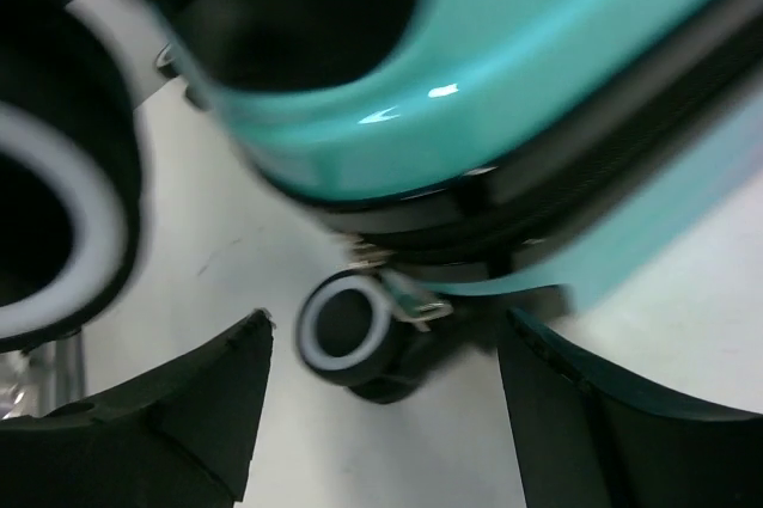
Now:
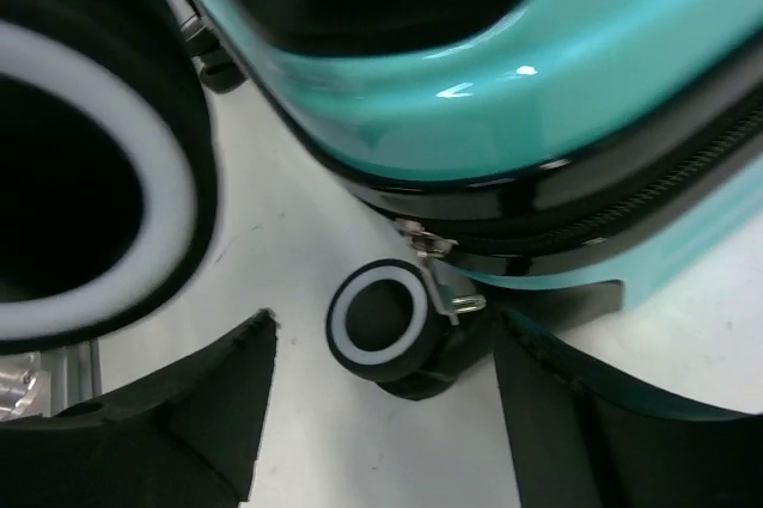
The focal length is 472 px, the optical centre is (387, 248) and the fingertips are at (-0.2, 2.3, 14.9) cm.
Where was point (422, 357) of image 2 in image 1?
[384, 362]
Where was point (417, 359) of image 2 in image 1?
[380, 363]
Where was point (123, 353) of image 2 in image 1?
[109, 356]
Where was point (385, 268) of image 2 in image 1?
[347, 279]
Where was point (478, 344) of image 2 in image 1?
[440, 349]
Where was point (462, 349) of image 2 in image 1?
[425, 354]
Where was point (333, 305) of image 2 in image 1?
[302, 315]
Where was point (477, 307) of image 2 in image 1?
[444, 313]
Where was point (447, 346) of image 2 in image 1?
[409, 351]
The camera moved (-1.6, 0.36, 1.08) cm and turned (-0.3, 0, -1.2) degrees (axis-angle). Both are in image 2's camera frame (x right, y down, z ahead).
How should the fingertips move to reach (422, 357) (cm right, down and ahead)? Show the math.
Match in image 1: (384, 362)
Lens distortion: small
Without the rotation = (384, 362) rotated by (0.3, 0, 1.2) degrees = (382, 359)
Shift in x = 382 − 422 = -40 px
Pixels from centre = 382 − 387 = -5 px
Depth = (focal length × move right − pixels from centre × move ahead) ÷ shift = (472 × (-1.6) − (-5) × 1.08) ÷ (-40) = (-755.2 − (-5.4)) ÷ (-40) = -749.8 ÷ (-40) = 18.7 cm
Right of the camera = (x − centre x) × depth ÷ focal length = (422 − 387) × 18.7 ÷ 472 = 1.4 cm
Down from the camera = (y − centre y) × depth ÷ focal length = (357 − 248) × 18.7 ÷ 472 = 4.3 cm
Offset = (right, down, depth) − fingertips = (1.4, 4.3, 18.7) − (-0.2, 2.3, 14.9) = (1.6, 2.0, 3.8) cm
Between the fingers? no
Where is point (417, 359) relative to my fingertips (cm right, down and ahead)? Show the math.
Match in image 1: (380, 363)
Lens distortion: small
Without the rotation = (380, 363) rotated by (0.3, 0, 1.2) degrees = (378, 360)
Shift in x = 378 − 417 = -39 px
Pixels from centre = 378 − 387 = -9 px
Depth = (focal length × move right − pixels from centre × move ahead) ÷ shift = (472 × (-1.6) − (-9) × 1.08) ÷ (-39) = (-755.2 − (-9.72)) ÷ (-39) = -745.48 ÷ (-39) = 19.1 cm
Right of the camera = (x − centre x) × depth ÷ focal length = (417 − 387) × 19.1 ÷ 472 = 1.2 cm
Down from the camera = (y − centre y) × depth ÷ focal length = (359 − 248) × 19.1 ÷ 472 = 4.5 cm
Offset = (right, down, depth) − fingertips = (1.2, 4.5, 19.1) − (-0.2, 2.3, 14.9) = (1.4, 2.2, 4.2) cm
Between the fingers? no
